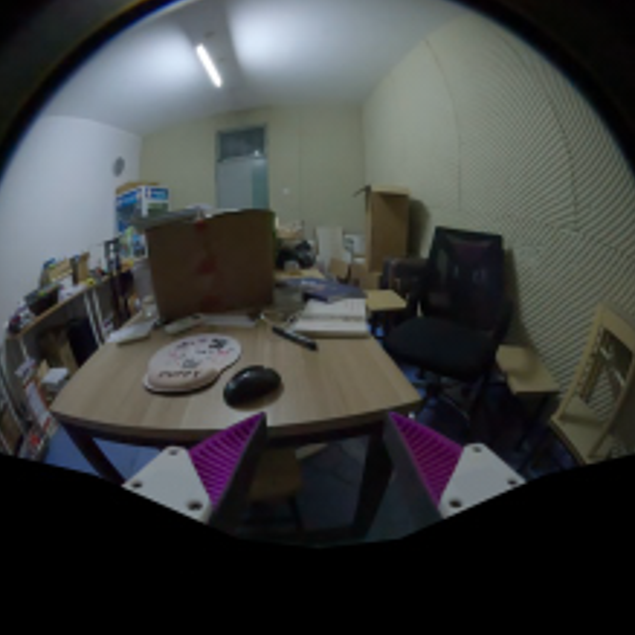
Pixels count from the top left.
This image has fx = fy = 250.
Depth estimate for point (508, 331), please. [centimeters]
I'd estimate 119.0 centimeters.
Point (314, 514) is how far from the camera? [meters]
Looks like 0.784 meters.
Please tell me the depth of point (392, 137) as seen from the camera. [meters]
Estimated at 2.400 meters.
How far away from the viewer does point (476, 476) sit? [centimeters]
Maybe 6.6 centimeters.
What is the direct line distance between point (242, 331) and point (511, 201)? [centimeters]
Around 153.4 centimeters, point to point.
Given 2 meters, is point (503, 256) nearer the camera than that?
Yes
